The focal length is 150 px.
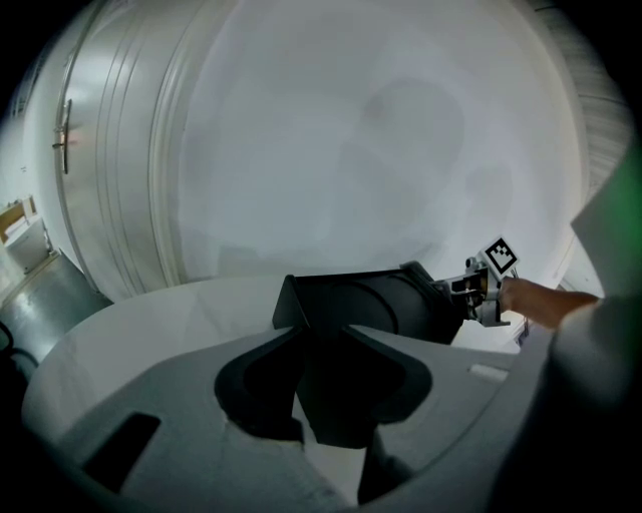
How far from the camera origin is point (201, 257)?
0.313m

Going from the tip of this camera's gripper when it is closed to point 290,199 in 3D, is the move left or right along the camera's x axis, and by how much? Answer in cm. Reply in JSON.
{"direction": "left", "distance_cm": 6.5}

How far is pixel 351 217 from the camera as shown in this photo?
295mm

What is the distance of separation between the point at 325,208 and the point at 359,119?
6.71 inches

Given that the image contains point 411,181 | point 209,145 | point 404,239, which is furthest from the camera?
point 404,239

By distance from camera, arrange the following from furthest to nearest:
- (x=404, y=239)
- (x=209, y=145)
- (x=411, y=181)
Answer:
(x=404, y=239)
(x=411, y=181)
(x=209, y=145)

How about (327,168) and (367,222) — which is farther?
(367,222)

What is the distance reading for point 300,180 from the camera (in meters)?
0.251

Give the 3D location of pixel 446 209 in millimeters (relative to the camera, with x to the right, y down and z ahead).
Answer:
(310, -109, 302)

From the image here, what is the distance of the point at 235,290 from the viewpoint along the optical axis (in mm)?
326

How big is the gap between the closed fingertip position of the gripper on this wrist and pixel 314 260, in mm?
239

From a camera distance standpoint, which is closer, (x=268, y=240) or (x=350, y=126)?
(x=350, y=126)

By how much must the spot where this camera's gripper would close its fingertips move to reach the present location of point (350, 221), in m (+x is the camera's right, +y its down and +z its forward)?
(0.052, -0.118, 0.190)

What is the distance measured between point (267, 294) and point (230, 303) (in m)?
0.087

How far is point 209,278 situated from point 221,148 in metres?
0.308

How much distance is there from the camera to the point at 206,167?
21.8 centimetres

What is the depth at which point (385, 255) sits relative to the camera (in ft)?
1.147

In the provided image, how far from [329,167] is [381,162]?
96 mm

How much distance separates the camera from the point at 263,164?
231 millimetres

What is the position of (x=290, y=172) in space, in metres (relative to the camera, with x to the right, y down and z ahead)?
(-0.053, -0.142, 0.242)

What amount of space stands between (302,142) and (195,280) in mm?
425

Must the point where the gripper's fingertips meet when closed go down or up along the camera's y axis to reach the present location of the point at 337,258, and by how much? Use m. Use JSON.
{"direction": "up", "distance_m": 0.044}

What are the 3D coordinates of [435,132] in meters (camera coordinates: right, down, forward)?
(0.227, -0.240, 0.206)

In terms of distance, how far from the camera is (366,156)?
234 mm

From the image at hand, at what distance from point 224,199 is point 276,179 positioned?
112 millimetres

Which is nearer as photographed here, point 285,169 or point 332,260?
point 285,169

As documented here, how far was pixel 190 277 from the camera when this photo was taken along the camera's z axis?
1.105 feet
